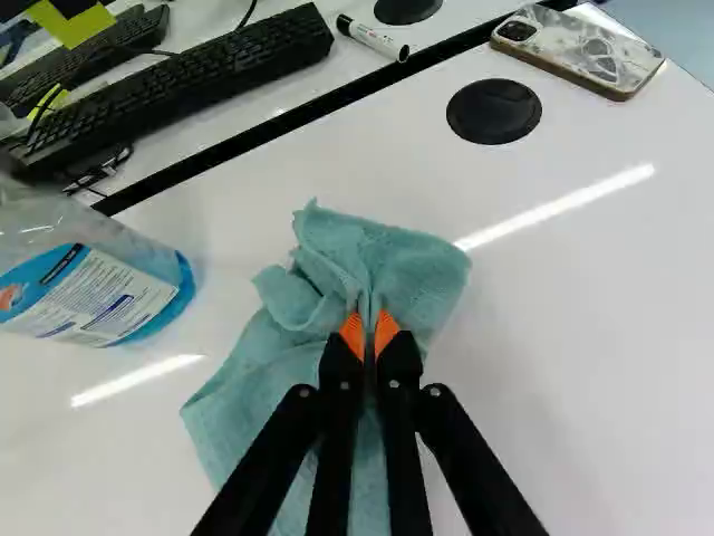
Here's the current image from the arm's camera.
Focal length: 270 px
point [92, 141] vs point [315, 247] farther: Point [92, 141]
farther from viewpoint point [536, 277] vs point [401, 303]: Point [536, 277]
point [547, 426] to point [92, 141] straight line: 564 mm
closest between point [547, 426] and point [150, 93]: Point [547, 426]
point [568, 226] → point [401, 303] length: 165 mm
